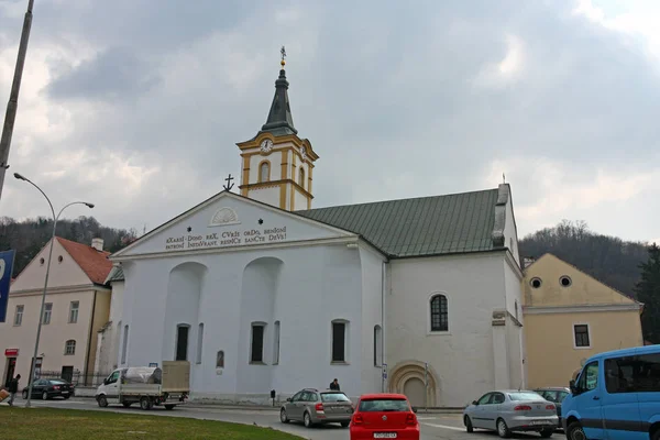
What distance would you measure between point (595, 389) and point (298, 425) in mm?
11144

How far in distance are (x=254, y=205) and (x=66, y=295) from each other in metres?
20.2

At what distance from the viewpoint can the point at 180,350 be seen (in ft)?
111

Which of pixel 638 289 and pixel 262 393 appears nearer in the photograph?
pixel 262 393

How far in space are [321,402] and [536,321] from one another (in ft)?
68.5

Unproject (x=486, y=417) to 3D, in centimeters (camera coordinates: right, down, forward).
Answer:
(475, 599, 1777)

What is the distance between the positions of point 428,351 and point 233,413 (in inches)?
451

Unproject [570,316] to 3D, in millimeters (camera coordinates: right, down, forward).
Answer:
(14748, 5906, 35938)

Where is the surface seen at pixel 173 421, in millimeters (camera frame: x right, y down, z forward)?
(-4859, 6257, 18156)

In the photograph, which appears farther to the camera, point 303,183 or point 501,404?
point 303,183

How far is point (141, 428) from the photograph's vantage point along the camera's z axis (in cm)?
1552

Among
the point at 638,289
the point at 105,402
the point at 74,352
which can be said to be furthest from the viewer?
the point at 638,289

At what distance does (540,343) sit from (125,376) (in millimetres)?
24177

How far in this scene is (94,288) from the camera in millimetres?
43000

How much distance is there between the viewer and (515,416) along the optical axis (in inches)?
656

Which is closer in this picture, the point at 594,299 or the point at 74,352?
the point at 594,299

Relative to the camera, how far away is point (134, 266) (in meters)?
35.4

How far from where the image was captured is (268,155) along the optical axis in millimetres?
45594

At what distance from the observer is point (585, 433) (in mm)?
13219

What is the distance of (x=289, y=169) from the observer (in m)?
44.5

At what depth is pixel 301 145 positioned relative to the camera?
4625 cm

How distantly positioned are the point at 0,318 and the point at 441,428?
14.1m

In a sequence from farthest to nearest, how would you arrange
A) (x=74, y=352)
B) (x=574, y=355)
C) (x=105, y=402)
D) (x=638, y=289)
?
1. (x=638, y=289)
2. (x=74, y=352)
3. (x=574, y=355)
4. (x=105, y=402)
